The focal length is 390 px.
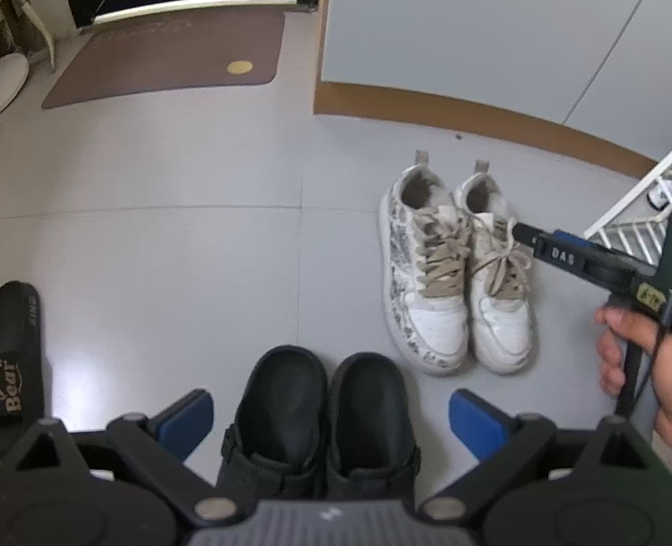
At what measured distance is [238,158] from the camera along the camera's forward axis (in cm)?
63.7

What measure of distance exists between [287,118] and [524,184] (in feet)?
1.56

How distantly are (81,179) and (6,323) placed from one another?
0.30m

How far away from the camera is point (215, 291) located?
0.53 m

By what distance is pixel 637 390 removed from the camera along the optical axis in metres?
0.23

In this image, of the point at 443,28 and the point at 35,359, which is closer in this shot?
the point at 35,359

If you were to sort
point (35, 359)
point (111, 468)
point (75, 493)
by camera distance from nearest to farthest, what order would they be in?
1. point (75, 493)
2. point (111, 468)
3. point (35, 359)

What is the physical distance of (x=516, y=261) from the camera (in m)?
0.48

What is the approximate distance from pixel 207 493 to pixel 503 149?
820 millimetres

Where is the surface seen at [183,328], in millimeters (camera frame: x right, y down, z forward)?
(-208, 74, 497)

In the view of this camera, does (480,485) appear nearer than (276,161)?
Yes

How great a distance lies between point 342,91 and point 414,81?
130mm

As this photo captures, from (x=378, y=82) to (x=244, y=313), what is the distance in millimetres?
448

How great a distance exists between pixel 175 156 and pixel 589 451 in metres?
0.70

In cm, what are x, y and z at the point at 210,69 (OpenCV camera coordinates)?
(-27.4, -45.7, 75.0)

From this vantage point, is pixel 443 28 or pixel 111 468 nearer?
pixel 111 468

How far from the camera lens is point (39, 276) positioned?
50.2 centimetres

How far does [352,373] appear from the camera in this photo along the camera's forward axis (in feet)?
1.51

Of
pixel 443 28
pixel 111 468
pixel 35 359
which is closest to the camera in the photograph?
pixel 111 468

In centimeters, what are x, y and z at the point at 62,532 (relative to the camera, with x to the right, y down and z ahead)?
(-4.7, 4.3, 4.3)

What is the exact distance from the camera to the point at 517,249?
0.50 metres

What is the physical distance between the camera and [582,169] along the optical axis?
0.75m

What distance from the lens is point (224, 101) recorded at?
0.70 m
